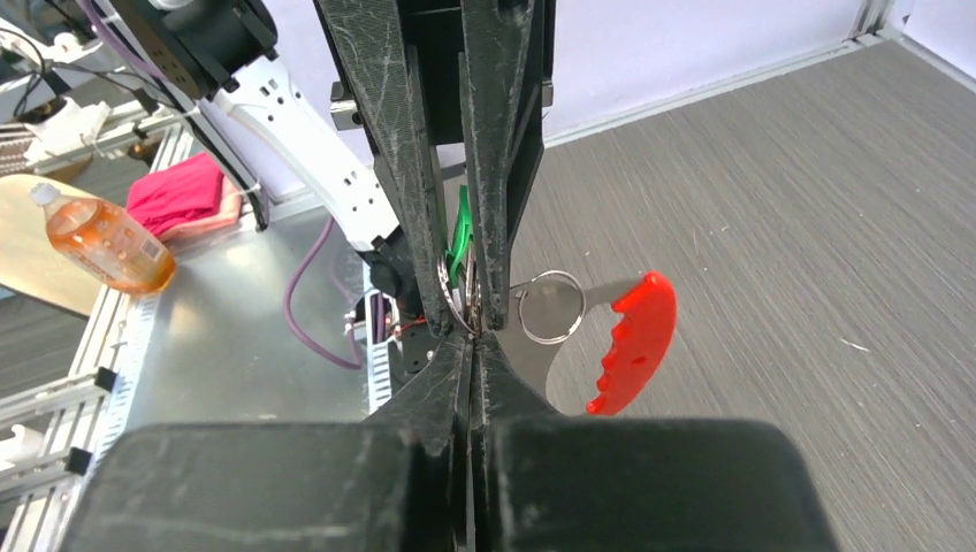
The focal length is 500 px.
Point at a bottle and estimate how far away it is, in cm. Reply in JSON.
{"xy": [96, 235], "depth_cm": 67.4}
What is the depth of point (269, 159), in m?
0.776
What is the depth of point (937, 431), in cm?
42.4
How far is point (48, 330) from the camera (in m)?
2.059
